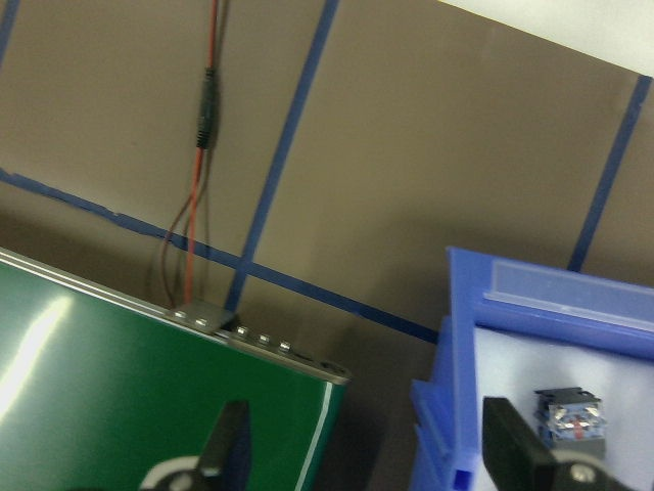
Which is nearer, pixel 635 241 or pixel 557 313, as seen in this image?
pixel 557 313

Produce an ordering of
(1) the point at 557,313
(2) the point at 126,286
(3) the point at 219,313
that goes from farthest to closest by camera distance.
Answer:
1. (2) the point at 126,286
2. (3) the point at 219,313
3. (1) the point at 557,313

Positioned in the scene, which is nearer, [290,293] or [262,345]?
[262,345]

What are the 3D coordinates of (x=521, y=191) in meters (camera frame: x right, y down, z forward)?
(0.145, -0.041, 0.359)

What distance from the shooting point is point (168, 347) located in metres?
0.300

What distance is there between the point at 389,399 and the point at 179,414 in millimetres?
157

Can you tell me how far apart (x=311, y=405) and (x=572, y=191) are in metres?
0.247

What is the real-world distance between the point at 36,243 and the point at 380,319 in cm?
27.9

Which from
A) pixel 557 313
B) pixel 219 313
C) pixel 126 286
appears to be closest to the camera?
pixel 557 313

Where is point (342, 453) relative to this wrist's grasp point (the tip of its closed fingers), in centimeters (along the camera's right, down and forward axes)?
(-0.1, 10.4, 21.0)

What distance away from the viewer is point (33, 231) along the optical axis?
1.235 feet

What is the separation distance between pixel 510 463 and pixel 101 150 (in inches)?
14.15

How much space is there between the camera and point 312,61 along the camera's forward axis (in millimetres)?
362

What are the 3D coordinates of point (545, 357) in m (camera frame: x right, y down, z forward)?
(0.151, 0.078, 0.332)

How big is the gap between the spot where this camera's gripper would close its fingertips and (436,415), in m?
0.143

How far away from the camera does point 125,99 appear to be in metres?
0.370

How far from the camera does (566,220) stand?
1.175 feet

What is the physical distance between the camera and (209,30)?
0.364 meters

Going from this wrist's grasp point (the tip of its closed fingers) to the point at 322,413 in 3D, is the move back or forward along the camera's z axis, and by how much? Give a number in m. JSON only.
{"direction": "forward", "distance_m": 0.138}

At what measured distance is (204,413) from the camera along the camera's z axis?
301mm

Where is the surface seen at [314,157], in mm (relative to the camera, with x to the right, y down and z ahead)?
(-11, -68, 365)

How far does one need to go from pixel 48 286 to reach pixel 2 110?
171mm

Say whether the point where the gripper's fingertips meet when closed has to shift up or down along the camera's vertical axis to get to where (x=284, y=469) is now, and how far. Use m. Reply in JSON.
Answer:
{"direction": "down", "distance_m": 0.084}

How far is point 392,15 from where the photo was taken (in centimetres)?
35.9

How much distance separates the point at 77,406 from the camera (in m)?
0.305

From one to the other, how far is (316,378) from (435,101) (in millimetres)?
221

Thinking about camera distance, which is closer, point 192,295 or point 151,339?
point 151,339
